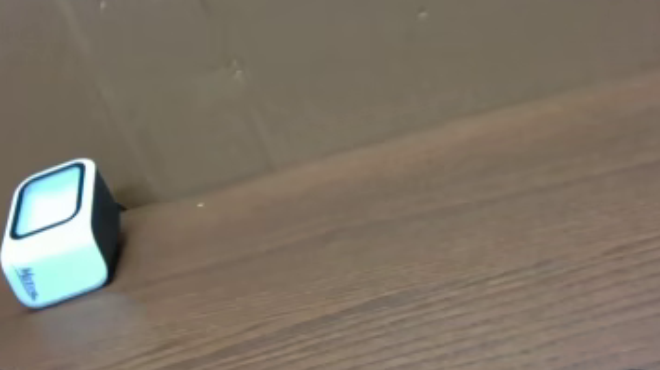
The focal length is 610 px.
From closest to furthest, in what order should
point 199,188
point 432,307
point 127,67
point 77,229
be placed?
1. point 432,307
2. point 77,229
3. point 127,67
4. point 199,188

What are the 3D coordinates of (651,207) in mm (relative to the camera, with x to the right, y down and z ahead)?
(214, 15, 402)

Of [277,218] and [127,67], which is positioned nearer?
[277,218]

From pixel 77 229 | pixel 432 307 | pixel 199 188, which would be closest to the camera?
pixel 432 307

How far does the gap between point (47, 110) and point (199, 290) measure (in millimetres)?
310

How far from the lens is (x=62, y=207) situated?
0.562 metres

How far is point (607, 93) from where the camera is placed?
0.568 metres

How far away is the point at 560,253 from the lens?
1.281 ft

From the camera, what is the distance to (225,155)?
667 millimetres

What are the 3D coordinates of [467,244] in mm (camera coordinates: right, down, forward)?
(98, 42, 432)

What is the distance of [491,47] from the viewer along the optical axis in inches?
23.13

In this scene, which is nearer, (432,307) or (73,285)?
(432,307)

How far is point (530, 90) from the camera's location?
60.6cm

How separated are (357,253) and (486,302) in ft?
0.394

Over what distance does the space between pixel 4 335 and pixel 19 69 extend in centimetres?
27.9

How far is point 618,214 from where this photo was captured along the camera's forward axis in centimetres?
40.6

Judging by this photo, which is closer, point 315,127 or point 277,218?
point 277,218

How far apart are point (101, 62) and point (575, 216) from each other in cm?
48.0

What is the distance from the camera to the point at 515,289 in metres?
0.376

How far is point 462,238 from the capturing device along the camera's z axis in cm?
43.9

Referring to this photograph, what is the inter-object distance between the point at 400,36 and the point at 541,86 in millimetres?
151

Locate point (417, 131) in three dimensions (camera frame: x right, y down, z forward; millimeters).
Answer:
(91, -56, 633)

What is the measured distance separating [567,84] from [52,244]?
51.1cm
